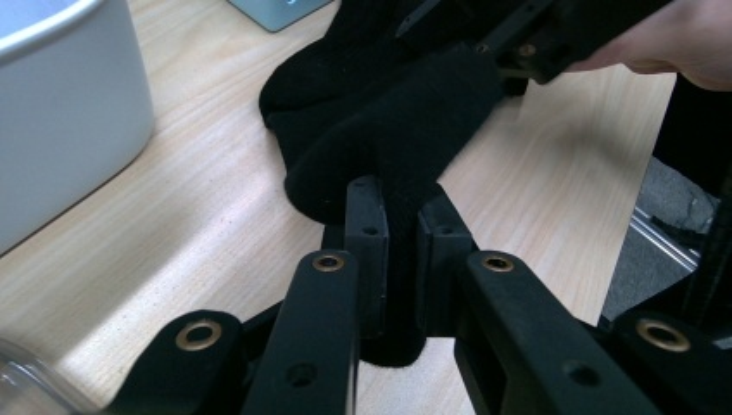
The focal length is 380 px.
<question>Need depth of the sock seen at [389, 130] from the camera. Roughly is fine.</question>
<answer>4 in.</answer>
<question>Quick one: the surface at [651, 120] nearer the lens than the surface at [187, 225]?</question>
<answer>Nope.</answer>
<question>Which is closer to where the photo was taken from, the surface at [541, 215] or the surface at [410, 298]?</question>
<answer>The surface at [410, 298].</answer>
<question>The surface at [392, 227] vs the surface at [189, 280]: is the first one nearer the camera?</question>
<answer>Yep.</answer>
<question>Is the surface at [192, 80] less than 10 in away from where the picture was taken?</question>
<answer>Yep.</answer>
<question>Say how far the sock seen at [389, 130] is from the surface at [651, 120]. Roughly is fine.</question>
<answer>11 in.</answer>
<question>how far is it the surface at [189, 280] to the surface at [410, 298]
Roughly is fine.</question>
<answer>4 in.</answer>
